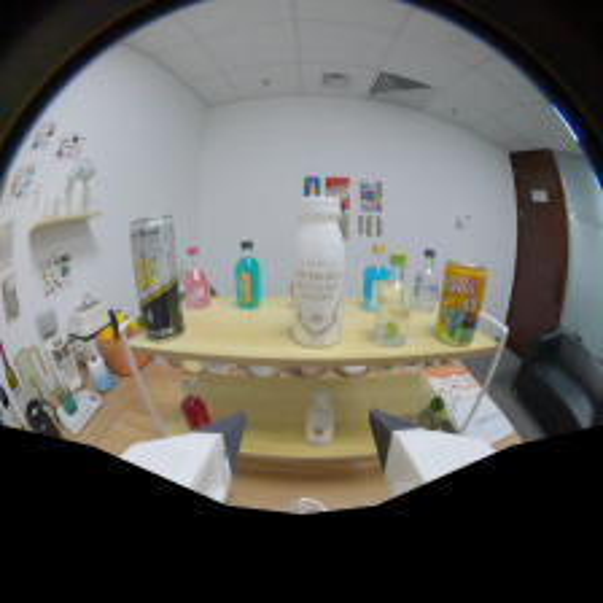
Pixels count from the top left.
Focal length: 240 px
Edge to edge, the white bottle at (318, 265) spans 4.6 centimeters.
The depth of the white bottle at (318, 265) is 21.4 centimeters.
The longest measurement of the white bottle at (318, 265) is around 14.5 centimeters.
